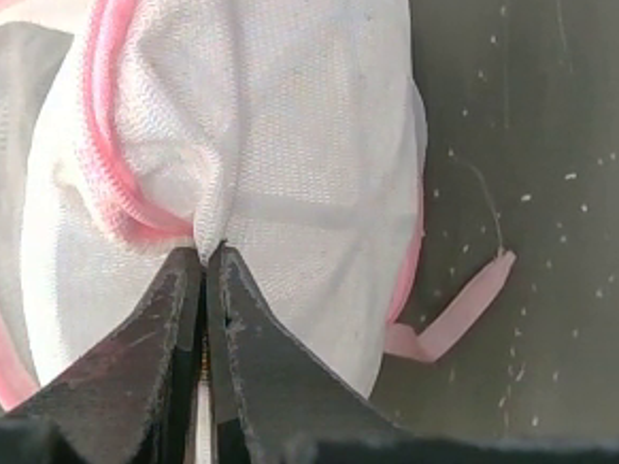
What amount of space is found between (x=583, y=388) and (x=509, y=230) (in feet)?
0.180

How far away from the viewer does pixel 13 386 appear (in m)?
0.234

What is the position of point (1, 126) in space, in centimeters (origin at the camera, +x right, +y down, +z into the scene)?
(-9.6, -3.2, 24.9)

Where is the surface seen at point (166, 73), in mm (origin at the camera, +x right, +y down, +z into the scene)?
(-26, -29, 148)

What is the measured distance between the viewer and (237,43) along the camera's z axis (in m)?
0.156

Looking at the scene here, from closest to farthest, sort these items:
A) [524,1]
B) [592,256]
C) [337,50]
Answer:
[337,50] < [592,256] < [524,1]

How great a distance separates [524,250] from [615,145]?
4.5 centimetres

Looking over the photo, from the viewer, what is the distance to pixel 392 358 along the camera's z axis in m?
0.304

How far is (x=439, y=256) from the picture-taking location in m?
0.301

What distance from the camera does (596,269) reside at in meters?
0.279

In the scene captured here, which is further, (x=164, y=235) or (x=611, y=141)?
(x=611, y=141)

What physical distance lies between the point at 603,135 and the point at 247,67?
16.5cm

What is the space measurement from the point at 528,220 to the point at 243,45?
0.161 m

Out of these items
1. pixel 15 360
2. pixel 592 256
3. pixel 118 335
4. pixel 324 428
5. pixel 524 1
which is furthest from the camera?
pixel 524 1

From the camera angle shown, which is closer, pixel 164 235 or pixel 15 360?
pixel 164 235

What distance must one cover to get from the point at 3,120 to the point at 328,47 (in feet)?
0.411

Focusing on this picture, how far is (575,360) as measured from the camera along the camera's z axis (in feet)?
0.913

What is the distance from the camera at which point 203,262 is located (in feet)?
0.475

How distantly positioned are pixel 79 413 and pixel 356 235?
0.113 meters

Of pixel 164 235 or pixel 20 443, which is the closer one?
pixel 20 443

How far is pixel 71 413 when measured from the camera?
78 mm

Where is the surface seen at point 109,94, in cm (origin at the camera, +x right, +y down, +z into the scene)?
(-3.6, -2.4, 14.5)

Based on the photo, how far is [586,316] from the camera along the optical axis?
10.97 inches
